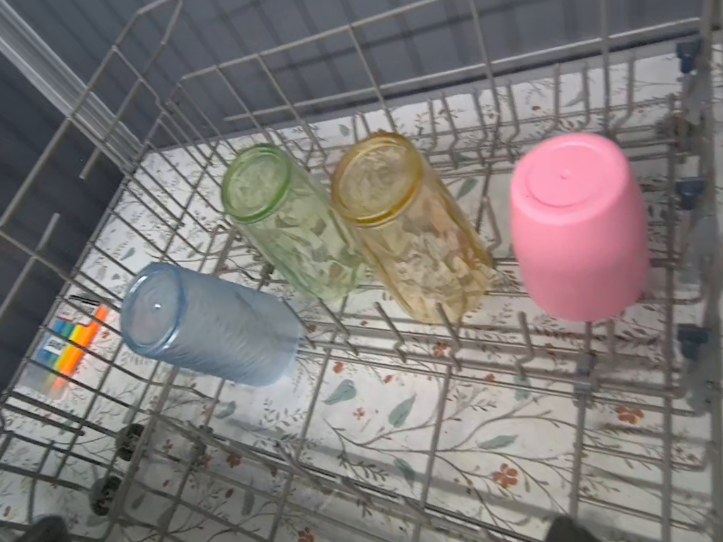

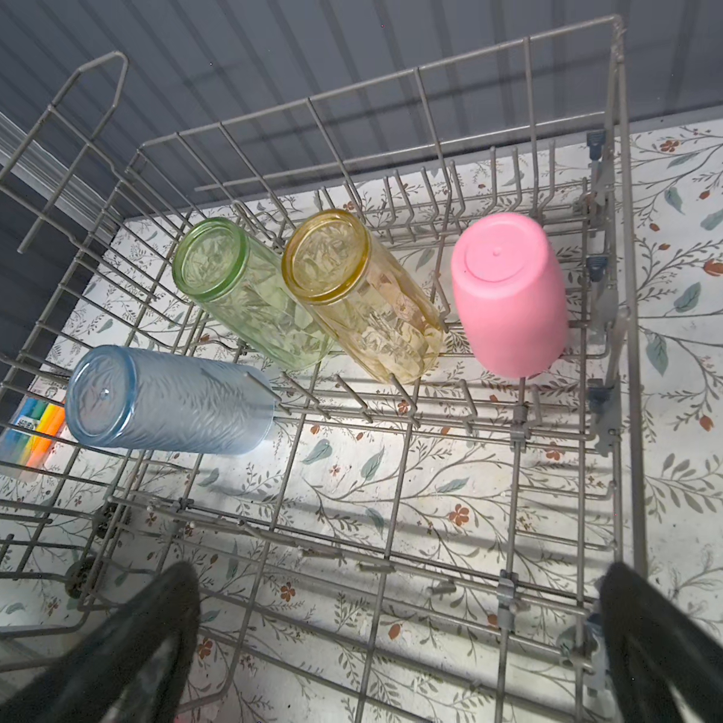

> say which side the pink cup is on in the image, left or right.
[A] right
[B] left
[A] right
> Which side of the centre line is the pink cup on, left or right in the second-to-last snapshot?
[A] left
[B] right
[B] right
